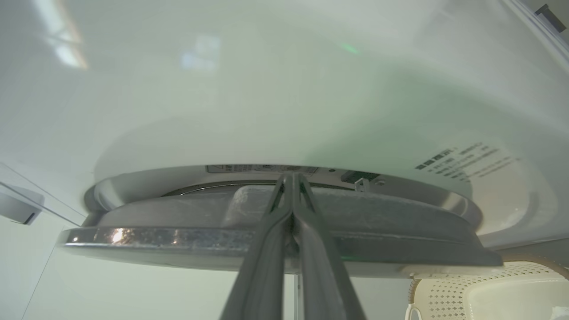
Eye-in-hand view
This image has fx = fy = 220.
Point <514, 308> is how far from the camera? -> The distance between the camera and point <514, 308> comes out to 36.6 cm.
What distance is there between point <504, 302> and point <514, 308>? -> The actual distance between point <504, 302> and point <514, 308> is close to 1.5 cm.
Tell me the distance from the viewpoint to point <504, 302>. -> Along the camera's viewing axis, point <504, 302> is 37.7 cm out.
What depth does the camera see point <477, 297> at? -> The camera depth at point <477, 297> is 40.7 cm.
